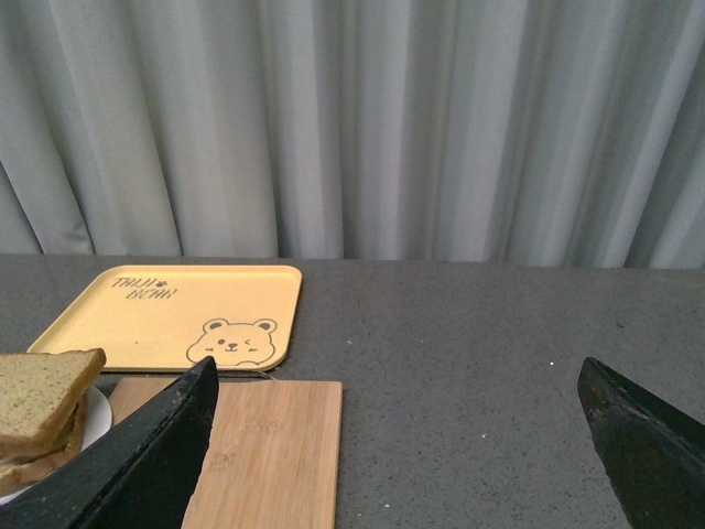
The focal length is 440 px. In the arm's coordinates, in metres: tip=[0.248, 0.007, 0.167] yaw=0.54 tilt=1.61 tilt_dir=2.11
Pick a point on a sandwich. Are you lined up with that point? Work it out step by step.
Sandwich: pixel (39, 402)
Going straight down, the gripper lands: below the image
Gap right in the image: about -0.272 m
Gap up in the image: about 0.186 m
Image right, in the arm's axes = (cos(yaw), sin(yaw)) = (cos(0.54), sin(0.54)) = (0.858, 0.514)
Image up, in the arm's axes = (-sin(yaw), cos(yaw)) = (-0.514, 0.858)
Move = gap right * image right + gap up * image up = -0.272 * (0.858, 0.514) + 0.186 * (-0.514, 0.858) = (-0.329, 0.020) m
Goal = tip + move = (0.248, 0.007) + (-0.329, 0.020) = (-0.081, 0.027) m
Distance to move = sqrt((-0.329)^2 + 0.020^2) = 0.330 m
Lined up (within 0.02 m)? 0.330 >= 0.02, so no
